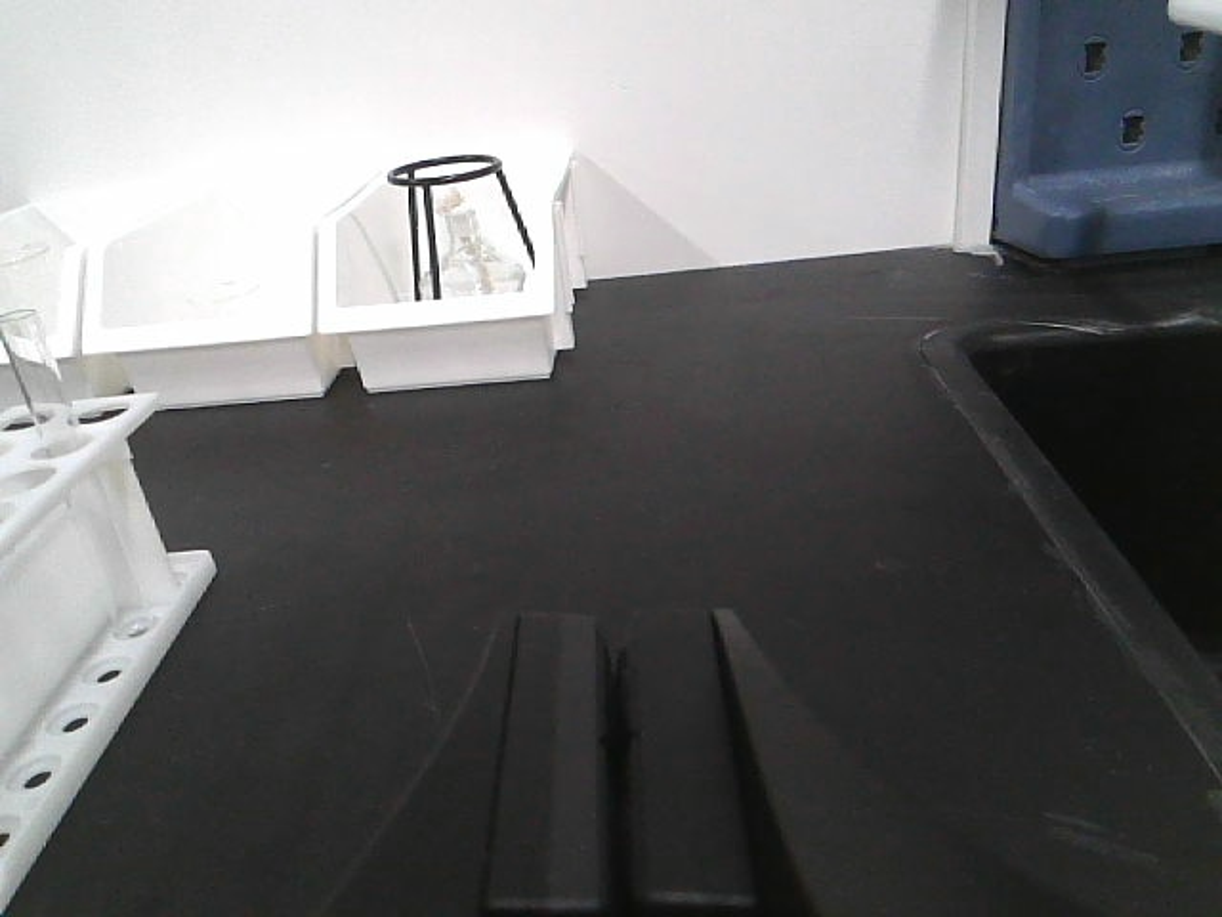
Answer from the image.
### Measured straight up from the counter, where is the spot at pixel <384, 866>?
It's 19.0 cm up.

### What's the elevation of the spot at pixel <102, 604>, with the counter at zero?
Its height is 2.6 cm.

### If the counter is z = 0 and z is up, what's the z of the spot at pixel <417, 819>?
It's 18.7 cm up.

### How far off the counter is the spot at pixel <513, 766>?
Its height is 18.5 cm.

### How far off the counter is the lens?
It's 24.8 cm up.

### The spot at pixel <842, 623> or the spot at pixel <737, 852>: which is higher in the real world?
The spot at pixel <737, 852> is higher.

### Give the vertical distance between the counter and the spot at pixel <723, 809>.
It's 18.3 cm up.

